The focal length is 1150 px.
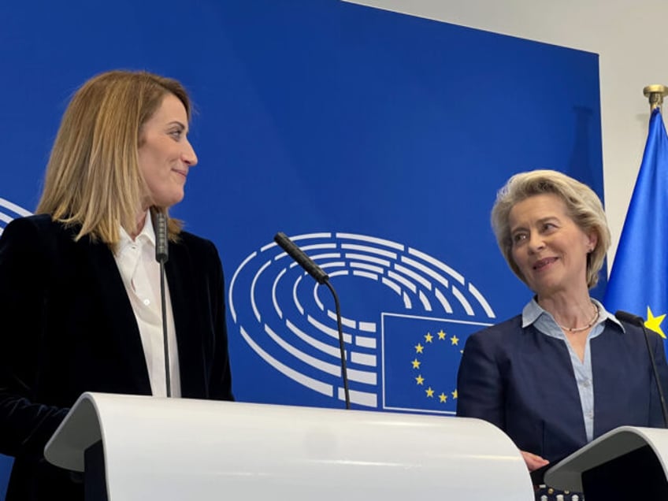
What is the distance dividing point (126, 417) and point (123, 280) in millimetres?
963

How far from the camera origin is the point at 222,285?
2.75 meters

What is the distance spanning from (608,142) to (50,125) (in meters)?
2.29

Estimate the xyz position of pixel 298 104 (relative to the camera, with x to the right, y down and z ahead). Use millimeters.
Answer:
(-121, -492, 3863)

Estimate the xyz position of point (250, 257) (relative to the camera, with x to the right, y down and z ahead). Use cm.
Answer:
(-26, 2, 358)

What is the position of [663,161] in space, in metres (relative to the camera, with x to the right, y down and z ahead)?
(1.28, -0.34, 4.46)

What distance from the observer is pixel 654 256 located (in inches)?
169

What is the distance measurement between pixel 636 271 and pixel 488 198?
2.07ft

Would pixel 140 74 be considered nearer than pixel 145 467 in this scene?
No

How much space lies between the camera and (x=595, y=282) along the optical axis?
10.5 ft

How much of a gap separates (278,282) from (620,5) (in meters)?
2.12

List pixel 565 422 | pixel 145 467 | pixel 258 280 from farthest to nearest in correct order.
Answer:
pixel 258 280
pixel 565 422
pixel 145 467

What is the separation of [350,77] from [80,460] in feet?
8.20

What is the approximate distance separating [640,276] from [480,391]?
1.66 m

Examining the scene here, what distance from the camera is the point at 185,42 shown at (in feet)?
12.1

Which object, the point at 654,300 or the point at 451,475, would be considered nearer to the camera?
the point at 451,475

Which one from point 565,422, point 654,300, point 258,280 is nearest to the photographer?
point 565,422

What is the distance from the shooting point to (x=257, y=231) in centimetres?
363

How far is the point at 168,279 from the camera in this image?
2.54 m

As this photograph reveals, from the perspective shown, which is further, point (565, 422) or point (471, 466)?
point (565, 422)

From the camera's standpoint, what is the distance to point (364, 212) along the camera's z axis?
3.87m

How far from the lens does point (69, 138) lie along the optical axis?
267 cm

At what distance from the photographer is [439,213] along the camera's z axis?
13.2 ft
